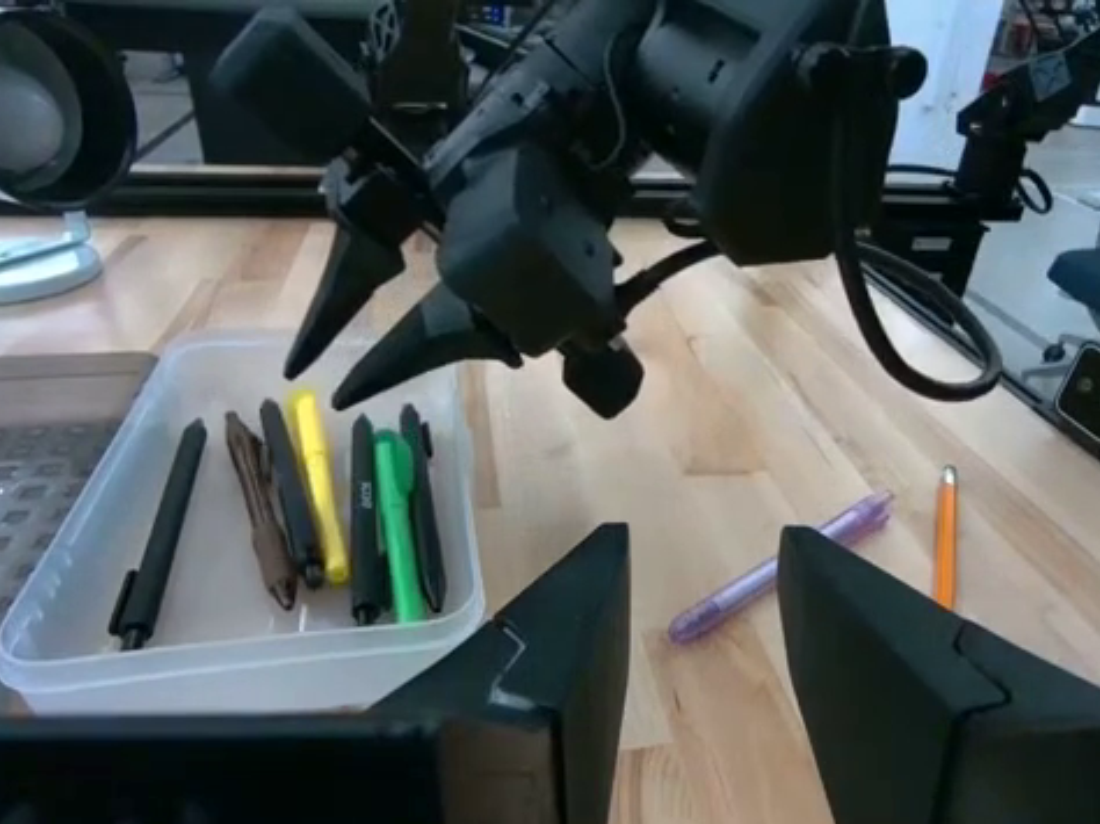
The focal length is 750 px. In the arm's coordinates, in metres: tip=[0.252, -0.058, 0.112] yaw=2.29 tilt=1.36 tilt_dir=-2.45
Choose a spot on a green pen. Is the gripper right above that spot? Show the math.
Green pen: pixel (391, 449)
Going straight down, the gripper lands: below the image
Error right in the image ~ -0.109 m
Error up in the image ~ 0.190 m
Image right, in the arm's axes = (cos(yaw), sin(yaw)) = (cos(2.29), sin(2.29)) = (-0.659, 0.752)
Image up, in the arm's axes = (-sin(yaw), cos(yaw)) = (-0.752, -0.659)
Move = error right * image right + error up * image up = -0.109 * (-0.659, 0.752) + 0.190 * (-0.752, -0.659) = (-0.071, -0.207) m
Goal = tip + move = (0.252, -0.058) + (-0.071, -0.207) = (0.181, -0.265) m
Distance to move = sqrt((-0.071)**2 + (-0.207)**2) = 0.219 m
Lined up (within 0.02 m)? 0.219 >= 0.02, so no
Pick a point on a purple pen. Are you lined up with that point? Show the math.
Purple pen: pixel (859, 521)
Going straight down, the gripper lands: below the image
Error right in the image ~ 0.101 m
Error up in the image ~ 0.179 m
Image right, in the arm's axes = (cos(yaw), sin(yaw)) = (cos(2.29), sin(2.29)) = (-0.659, 0.752)
Image up, in the arm's axes = (-sin(yaw), cos(yaw)) = (-0.752, -0.659)
Move = error right * image right + error up * image up = 0.101 * (-0.659, 0.752) + 0.179 * (-0.752, -0.659) = (-0.201, -0.042) m
Goal = tip + move = (0.252, -0.058) + (-0.201, -0.042) = (0.051, -0.100) m
Distance to move = sqrt((-0.201)**2 + (-0.042)**2) = 0.205 m
Lined up (within 0.02 m)? 0.205 >= 0.02, so no
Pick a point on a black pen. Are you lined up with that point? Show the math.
Black pen: pixel (302, 541)
Going straight down, the gripper lands: below the image
Error right in the image ~ -0.129 m
Error up in the image ~ 0.137 m
Image right, in the arm's axes = (cos(yaw), sin(yaw)) = (cos(2.29), sin(2.29)) = (-0.659, 0.752)
Image up, in the arm's axes = (-sin(yaw), cos(yaw)) = (-0.752, -0.659)
Move = error right * image right + error up * image up = -0.129 * (-0.659, 0.752) + 0.137 * (-0.752, -0.659) = (-0.018, -0.187) m
Goal = tip + move = (0.252, -0.058) + (-0.018, -0.187) = (0.234, -0.245) m
Distance to move = sqrt((-0.018)**2 + (-0.187)**2) = 0.188 m
Lined up (within 0.02 m)? 0.188 >= 0.02, so no
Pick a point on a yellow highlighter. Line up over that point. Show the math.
Yellow highlighter: pixel (309, 430)
Going straight down, the gripper lands: below the image
Error right in the image ~ -0.150 m
Error up in the image ~ 0.206 m
Image right, in the arm's axes = (cos(yaw), sin(yaw)) = (cos(2.29), sin(2.29)) = (-0.659, 0.752)
Image up, in the arm's axes = (-sin(yaw), cos(yaw)) = (-0.752, -0.659)
Move = error right * image right + error up * image up = -0.150 * (-0.659, 0.752) + 0.206 * (-0.752, -0.659) = (-0.056, -0.249) m
Goal = tip + move = (0.252, -0.058) + (-0.056, -0.249) = (0.196, -0.307) m
Distance to move = sqrt((-0.056)**2 + (-0.249)**2) = 0.255 m
Lined up already (within 0.02 m)? 0.255 >= 0.02, so no
